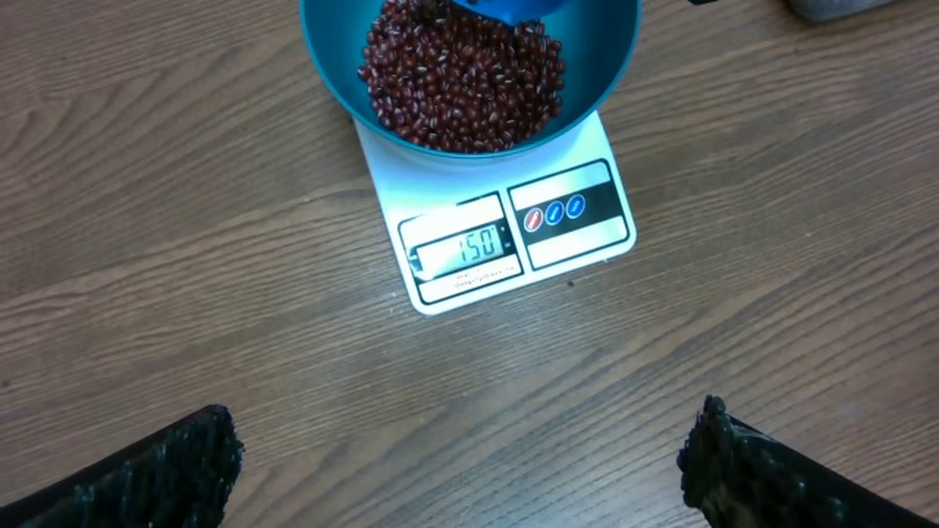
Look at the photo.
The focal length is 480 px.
How far do the fingertips need to slide left or right to match up with the blue bowl at 594,24 in cm? right by 7.2 cm
If the end effector travels 50 cm straight along where it's pointed, does it stop short of the white scale at 501,222? no
In the approach direction, what's the distance between the fingertips and the display at 471,248 in cm? 20.6 cm
remaining TCP advance to the blue bowl at 594,24 in cm? 23.6 cm
is the white scale at 501,222 on the gripper's right side yes
How far should the hand move laterally to line up with the display at 471,248 in cm? right by 0.1 cm
From the wrist camera's point of view, how high or low is the blue bowl at 594,24 relative to the gripper's aim in cm? up by 7.7 cm
